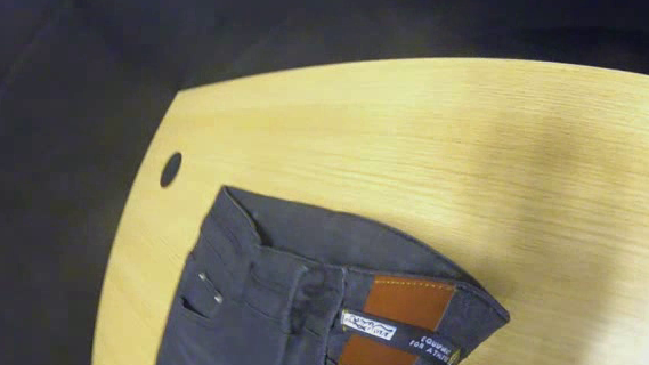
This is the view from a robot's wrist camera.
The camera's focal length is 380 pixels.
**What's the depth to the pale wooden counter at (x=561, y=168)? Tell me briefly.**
About 6.8 in from the camera.

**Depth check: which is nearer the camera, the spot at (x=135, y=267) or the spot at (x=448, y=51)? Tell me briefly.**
That would be the spot at (x=135, y=267).

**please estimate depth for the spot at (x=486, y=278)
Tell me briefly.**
Its depth is about 6.8 in.

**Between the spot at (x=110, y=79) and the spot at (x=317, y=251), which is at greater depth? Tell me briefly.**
It would be the spot at (x=110, y=79).

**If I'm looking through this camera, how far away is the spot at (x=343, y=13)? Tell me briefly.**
Approximately 26.7 in.

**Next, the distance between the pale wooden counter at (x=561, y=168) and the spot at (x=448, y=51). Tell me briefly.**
28.3 in

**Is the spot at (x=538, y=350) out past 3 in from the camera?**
Yes

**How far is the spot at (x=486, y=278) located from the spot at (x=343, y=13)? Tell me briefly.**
Approximately 26.9 in.

